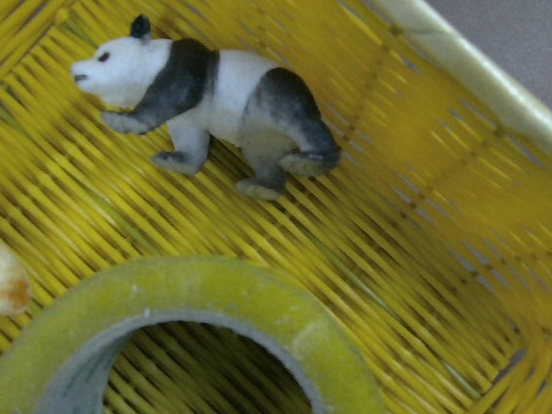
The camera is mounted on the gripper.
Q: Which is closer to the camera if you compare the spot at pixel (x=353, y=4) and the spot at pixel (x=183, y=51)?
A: the spot at pixel (x=353, y=4)
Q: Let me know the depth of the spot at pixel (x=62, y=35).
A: ~174 mm
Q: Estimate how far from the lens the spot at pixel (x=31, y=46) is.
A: ~173 mm
